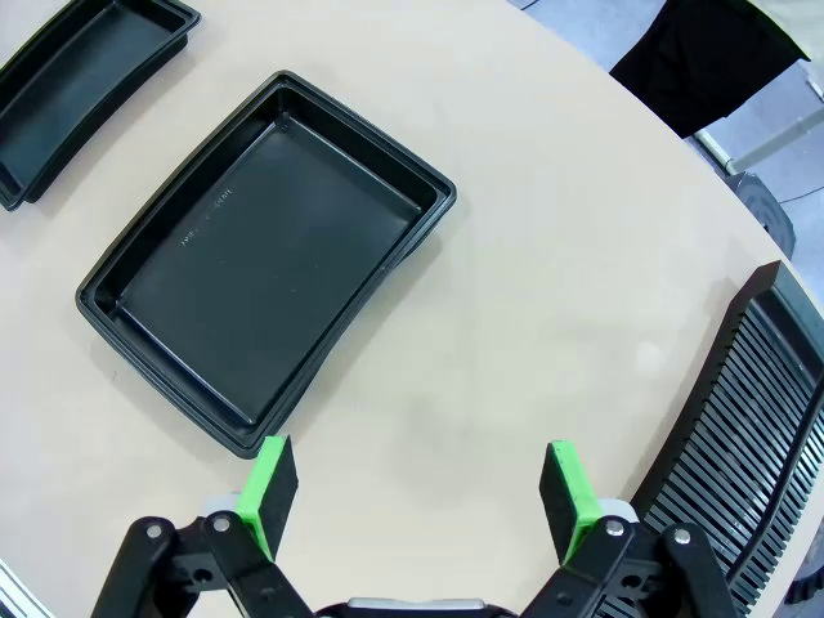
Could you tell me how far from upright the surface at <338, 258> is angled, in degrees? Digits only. 89
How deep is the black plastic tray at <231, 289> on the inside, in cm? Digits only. 3.1
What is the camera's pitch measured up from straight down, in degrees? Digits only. 13
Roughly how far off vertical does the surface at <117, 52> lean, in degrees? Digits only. 90
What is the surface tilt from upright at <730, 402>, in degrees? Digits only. 89
